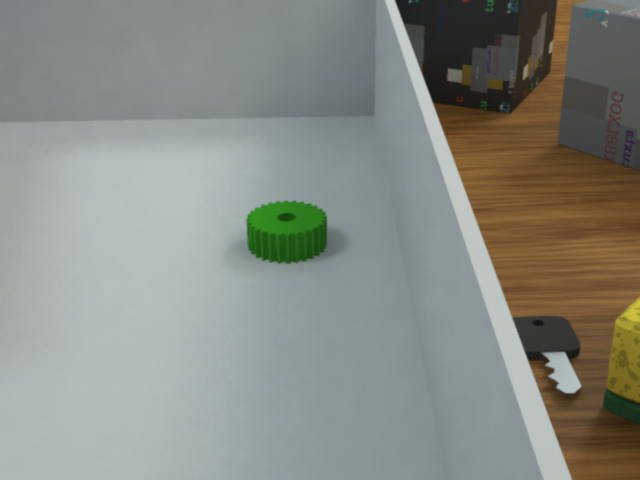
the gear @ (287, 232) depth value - 13.7 in
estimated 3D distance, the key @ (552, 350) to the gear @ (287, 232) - 4.1 in
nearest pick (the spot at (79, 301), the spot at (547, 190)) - the spot at (79, 301)
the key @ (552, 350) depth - 11.7 in
